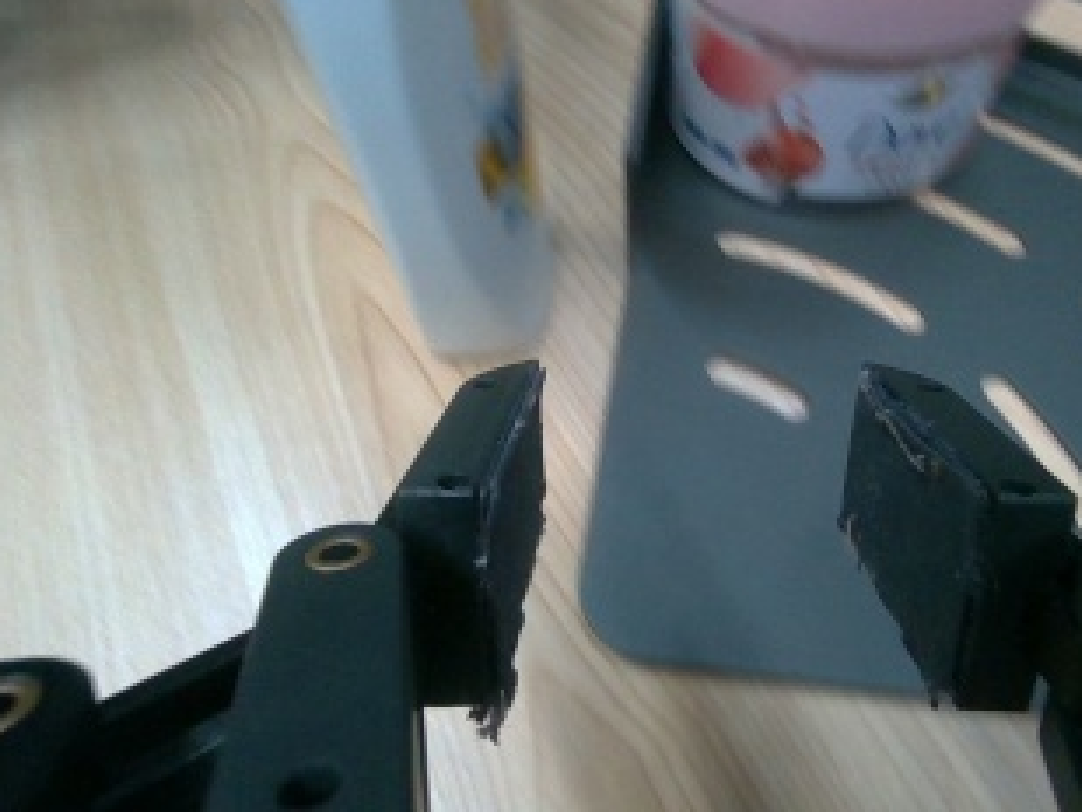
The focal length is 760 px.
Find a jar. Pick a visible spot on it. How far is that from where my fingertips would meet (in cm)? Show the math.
Where the fingertips would meet: pixel (682, 435), depth ≈ 11.2 cm
Jar: pixel (842, 68), depth ≈ 16.8 cm
Forward = object depth − fingertip depth = 16.8 − 11.2 = 5.6 cm
Right of the fingertips ≈ 4.0 cm
Down from the fingertips ≈ -7.8 cm
Distance = √(forward² + right² + down²) = √(5.6² + 4.0² + (-7.8)²) = 10.4 cm
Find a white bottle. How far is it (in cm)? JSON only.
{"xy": [404, 33], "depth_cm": 12.4}
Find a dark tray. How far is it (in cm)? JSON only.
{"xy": [723, 582], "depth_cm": 15.8}
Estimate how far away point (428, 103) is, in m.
0.135
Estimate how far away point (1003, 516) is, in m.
0.066
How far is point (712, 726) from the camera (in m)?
0.145
